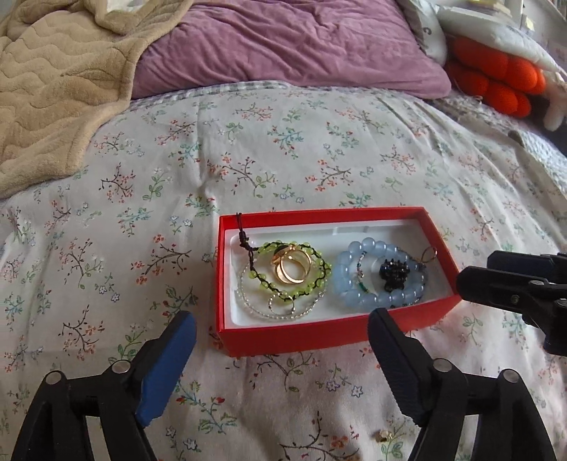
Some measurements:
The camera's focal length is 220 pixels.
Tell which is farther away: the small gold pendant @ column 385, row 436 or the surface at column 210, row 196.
the surface at column 210, row 196
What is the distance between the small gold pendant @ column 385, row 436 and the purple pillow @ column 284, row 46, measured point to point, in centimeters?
about 64.8 centimeters
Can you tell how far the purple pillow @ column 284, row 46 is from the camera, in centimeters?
about 45.5 centimeters
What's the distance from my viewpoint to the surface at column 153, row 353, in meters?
about 0.077 meters
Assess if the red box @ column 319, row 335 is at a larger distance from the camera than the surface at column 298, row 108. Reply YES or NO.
NO
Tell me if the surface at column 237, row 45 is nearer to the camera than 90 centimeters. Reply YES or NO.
YES
